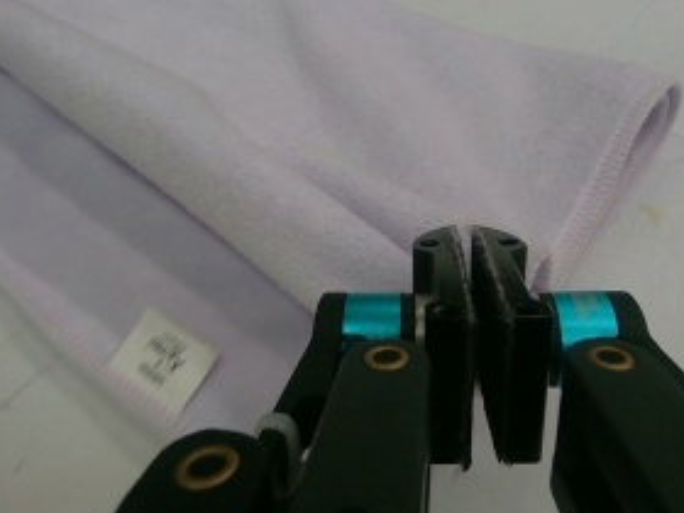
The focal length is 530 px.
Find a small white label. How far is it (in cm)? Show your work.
Position in the image: (157, 352)
Edge pixels: (140, 393), (186, 330)
Apparent size = sqrt((186 - 140)**2 + (393 - 330)**2) = 78 px
Real size ~ 2.1 cm
Depth = focal length * real size / apparent size = 530 * 2.1 / 78 = 14.3 cm
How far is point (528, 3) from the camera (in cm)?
28.2
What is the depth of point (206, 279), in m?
0.175
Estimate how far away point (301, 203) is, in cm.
15.2
